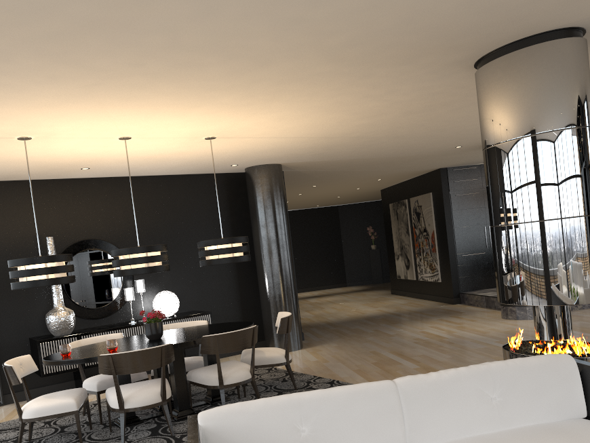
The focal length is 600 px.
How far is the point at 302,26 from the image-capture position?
138 inches

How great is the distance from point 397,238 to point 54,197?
29.4ft

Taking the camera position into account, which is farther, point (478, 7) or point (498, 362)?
point (478, 7)

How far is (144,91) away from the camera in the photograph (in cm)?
440

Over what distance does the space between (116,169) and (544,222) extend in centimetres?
530

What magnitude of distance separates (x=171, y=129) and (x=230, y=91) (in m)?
1.27

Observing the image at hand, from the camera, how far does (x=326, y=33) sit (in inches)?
144

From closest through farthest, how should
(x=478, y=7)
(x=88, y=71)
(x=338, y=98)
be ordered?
(x=478, y=7) < (x=88, y=71) < (x=338, y=98)

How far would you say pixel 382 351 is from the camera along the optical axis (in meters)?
7.81

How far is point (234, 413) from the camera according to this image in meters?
2.70

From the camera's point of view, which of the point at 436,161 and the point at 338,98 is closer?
the point at 338,98

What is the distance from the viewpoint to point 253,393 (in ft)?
20.3

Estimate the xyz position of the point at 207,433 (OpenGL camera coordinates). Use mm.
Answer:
(-398, -958, -2640)

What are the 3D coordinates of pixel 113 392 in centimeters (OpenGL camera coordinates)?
(-158, -149, -511)

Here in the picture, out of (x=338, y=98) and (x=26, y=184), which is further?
(x=26, y=184)

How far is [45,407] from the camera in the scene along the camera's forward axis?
4934 mm

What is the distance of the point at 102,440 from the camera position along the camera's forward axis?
200 inches

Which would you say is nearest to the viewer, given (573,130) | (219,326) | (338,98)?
(573,130)

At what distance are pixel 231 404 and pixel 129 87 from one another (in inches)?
97.5

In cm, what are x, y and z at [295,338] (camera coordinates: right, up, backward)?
(1, -171, -864)

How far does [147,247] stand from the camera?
5574 mm

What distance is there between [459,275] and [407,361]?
5322 millimetres

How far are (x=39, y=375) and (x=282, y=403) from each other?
526 cm
